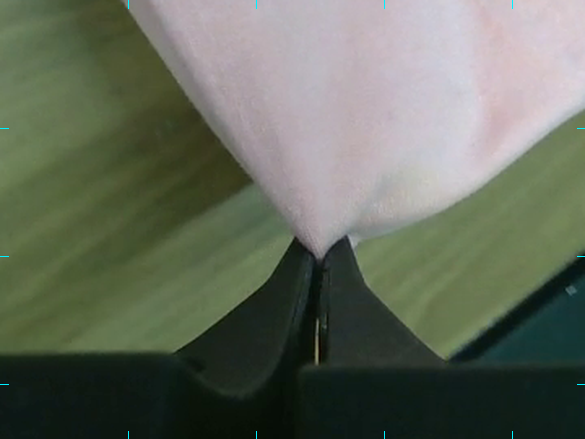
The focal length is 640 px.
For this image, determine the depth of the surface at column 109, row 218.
Roughly 18.2 cm from the viewpoint.

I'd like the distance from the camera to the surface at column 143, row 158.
Looks like 18.1 cm.

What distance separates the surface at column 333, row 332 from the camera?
Its depth is about 8.8 cm.

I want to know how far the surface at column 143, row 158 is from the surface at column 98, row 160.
roughly 1.2 cm

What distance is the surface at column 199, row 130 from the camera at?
18.4 cm or so.

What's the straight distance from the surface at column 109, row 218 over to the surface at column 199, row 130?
3.5 cm

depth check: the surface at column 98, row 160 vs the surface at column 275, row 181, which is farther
The surface at column 98, row 160 is deeper.

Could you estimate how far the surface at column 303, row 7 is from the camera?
That's 16.4 cm.

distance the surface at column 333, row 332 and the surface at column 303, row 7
I'd say 10.4 cm.

